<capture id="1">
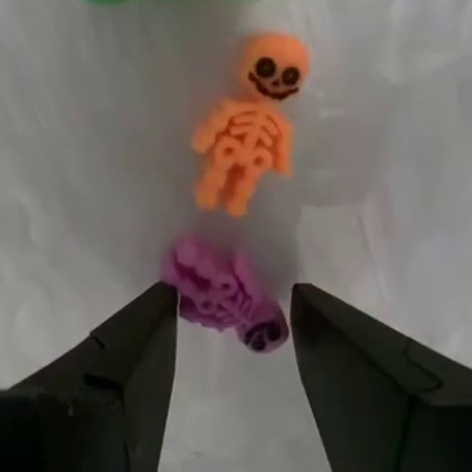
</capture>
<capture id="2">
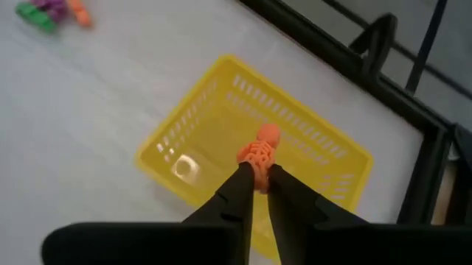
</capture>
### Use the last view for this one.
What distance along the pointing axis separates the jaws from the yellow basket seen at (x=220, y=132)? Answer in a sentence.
Ignoring sideways offset, the yellow basket seen at (x=220, y=132) is ahead of the fingertips along the gripper's pointing direction by 11.8 cm.

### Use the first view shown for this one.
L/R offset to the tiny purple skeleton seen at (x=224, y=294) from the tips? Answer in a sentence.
Laterally, the tiny purple skeleton seen at (x=224, y=294) lies away from the gripper tips by 0.3 cm to the left.

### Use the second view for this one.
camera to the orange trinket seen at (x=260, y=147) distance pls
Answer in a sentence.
The distance between the lens and the orange trinket seen at (x=260, y=147) is 11.4 cm.

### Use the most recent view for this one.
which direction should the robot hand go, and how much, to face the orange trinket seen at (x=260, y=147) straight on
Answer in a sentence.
The in-plane displacement between the gripper axis and the orange trinket seen at (x=260, y=147) amounts to 0.1 cm to the right and 0.9 cm up.

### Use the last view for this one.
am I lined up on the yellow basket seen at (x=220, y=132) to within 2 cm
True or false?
False.

